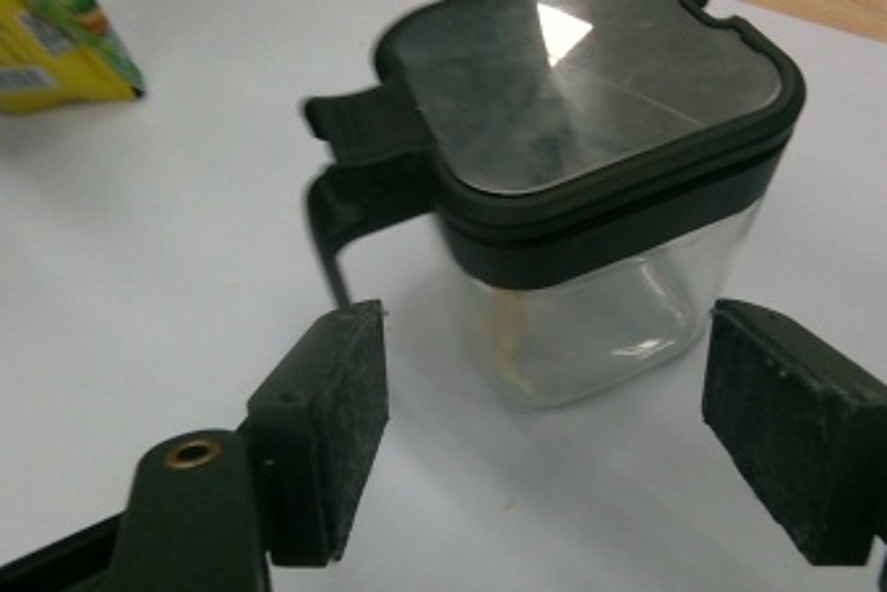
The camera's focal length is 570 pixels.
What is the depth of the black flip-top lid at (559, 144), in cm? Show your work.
True size ≈ 8.1 cm
Opposite edges: (332, 144), (781, 144)
Size in pixels = 781 − 332 = 449 px
Depth = focal length × true size / size in pixels = 570 × 8.1 / 449 = 10.3 cm
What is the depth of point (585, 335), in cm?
17.9
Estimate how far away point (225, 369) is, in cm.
18.7
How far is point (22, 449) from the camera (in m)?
0.179
